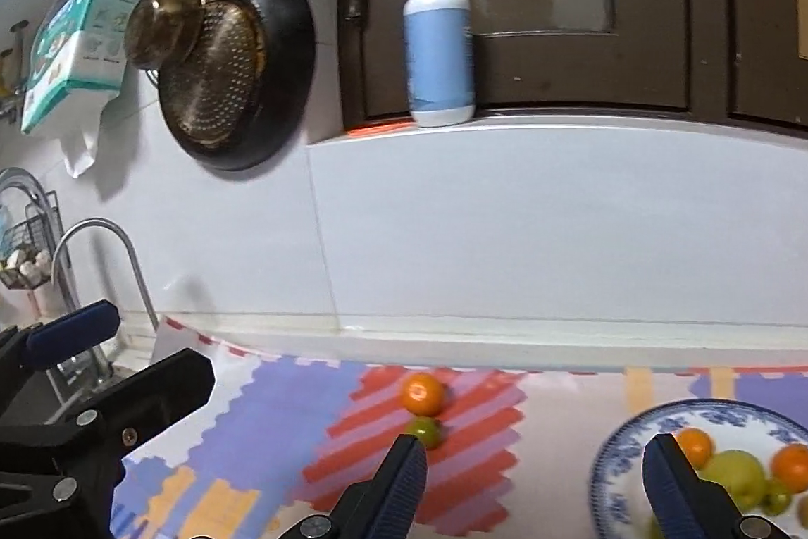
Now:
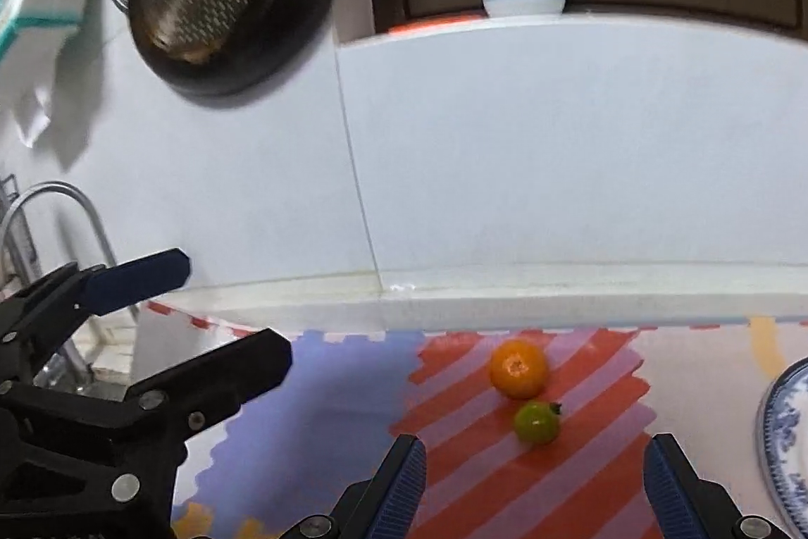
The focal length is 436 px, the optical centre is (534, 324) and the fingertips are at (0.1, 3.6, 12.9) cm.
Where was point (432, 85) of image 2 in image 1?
[373, 178]
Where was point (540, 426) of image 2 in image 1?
[424, 435]
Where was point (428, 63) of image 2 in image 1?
[370, 161]
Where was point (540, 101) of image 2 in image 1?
[450, 191]
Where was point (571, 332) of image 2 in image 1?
[474, 371]
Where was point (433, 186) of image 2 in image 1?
[375, 253]
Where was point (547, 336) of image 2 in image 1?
[454, 373]
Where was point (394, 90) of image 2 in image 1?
[347, 180]
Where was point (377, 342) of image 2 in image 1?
[333, 367]
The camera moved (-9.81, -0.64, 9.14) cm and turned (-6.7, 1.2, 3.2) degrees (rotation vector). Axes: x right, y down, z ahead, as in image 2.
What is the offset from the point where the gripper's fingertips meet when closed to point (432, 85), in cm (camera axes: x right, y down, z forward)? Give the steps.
Same point in image 1: (373, 178)
Lens distortion: too large to triangulate
Estimated depth: about 25.7 cm
Right of the camera: about -6.9 cm
Down from the camera: about -16.2 cm
From the fingertips = (right, down, depth) - fingertips = (-6.9, -16.2, 25.7) - (0.1, 3.6, 12.9) = (-7.0, -19.8, 12.8) cm
Is that point where the fingertips would close? no
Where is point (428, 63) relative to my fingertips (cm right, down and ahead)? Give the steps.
Same point in image 1: (370, 161)
Lens distortion: too large to triangulate
Estimated depth: about 24.7 cm
Right of the camera: about -7.1 cm
Down from the camera: about -17.5 cm
From the fingertips = (right, down, depth) - fingertips = (-7.1, -17.5, 24.7) - (0.1, 3.6, 12.9) = (-7.2, -21.1, 11.8) cm
Is that point where the fingertips would close? no
